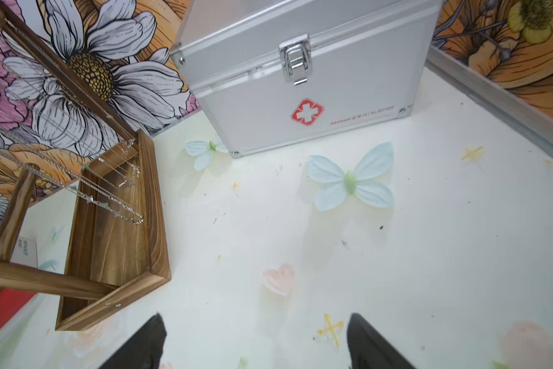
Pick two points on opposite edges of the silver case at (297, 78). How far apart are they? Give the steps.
Physical size ≈ 26.1 cm
Edge pixels: (184, 78), (419, 78)
Size in the image = 419 − 184 = 235 px
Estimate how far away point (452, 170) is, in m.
0.23
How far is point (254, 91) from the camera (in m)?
0.25
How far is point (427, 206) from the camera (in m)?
0.23
